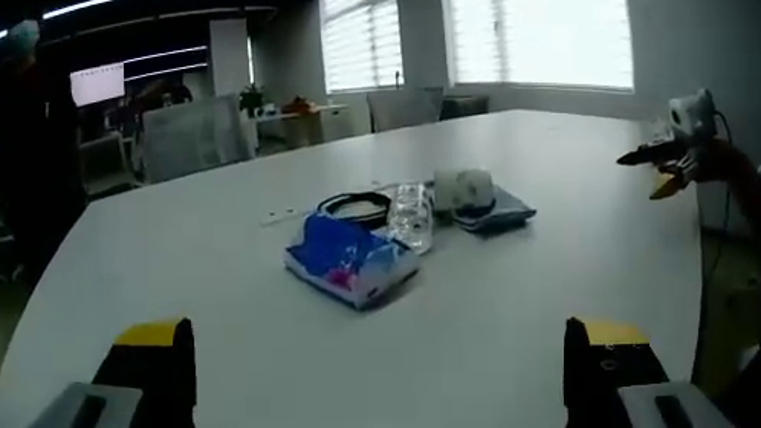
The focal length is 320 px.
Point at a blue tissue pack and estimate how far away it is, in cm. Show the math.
Location: (343, 259)
Endpoints: (332, 296), (368, 230)
Apparent size = √((368 - 332)² + (296 - 230)²) = 75 px
Real size ≈ 7.6 cm
Depth = focal length × real size / apparent size = 320 × 7.6 / 75 = 32.4 cm
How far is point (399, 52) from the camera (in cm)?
340.4
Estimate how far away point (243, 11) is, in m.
4.997
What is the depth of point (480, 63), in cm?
266.9
